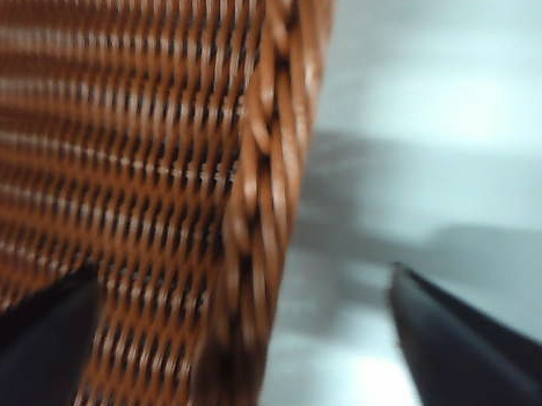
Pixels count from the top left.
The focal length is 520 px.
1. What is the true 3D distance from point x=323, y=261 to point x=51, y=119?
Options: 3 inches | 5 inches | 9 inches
5 inches
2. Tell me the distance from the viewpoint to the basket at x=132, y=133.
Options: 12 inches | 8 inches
8 inches
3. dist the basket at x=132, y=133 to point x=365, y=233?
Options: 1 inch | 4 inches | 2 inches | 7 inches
4 inches
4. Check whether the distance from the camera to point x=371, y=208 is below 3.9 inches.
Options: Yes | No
No
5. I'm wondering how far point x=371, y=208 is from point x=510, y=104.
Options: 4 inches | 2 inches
2 inches
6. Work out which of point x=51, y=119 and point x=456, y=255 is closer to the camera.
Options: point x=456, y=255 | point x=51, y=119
point x=456, y=255
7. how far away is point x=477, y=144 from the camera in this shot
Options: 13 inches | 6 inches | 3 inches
6 inches
